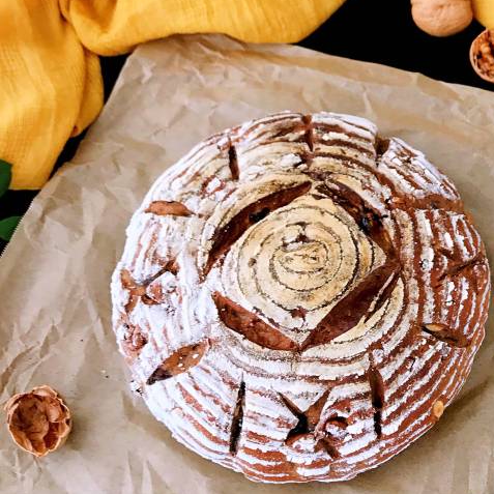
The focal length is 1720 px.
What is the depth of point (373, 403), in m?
0.93
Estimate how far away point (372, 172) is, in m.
0.99
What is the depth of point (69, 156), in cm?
107.4
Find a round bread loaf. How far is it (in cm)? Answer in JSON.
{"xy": [301, 298], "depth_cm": 93.1}
